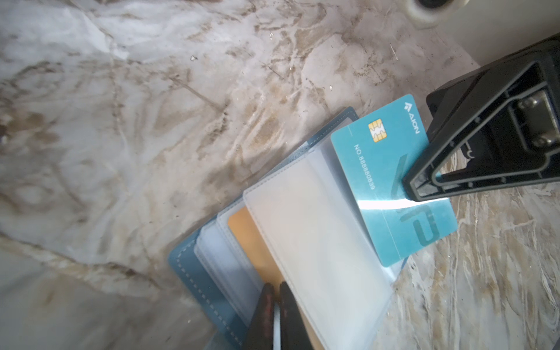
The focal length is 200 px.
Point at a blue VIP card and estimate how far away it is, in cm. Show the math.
Location: (380, 145)
Opposite edges: (370, 113), (423, 246)
Apparent size = √((423 - 370)² + (246 - 113)²) = 143 px
Physical size ≈ 8.5 cm
Depth = focal length × physical size / apparent size = 200 × 8.5 / 143 = 11.9 cm
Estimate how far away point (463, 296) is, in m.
0.16
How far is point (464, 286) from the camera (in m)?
0.17
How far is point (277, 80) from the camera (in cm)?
14.2
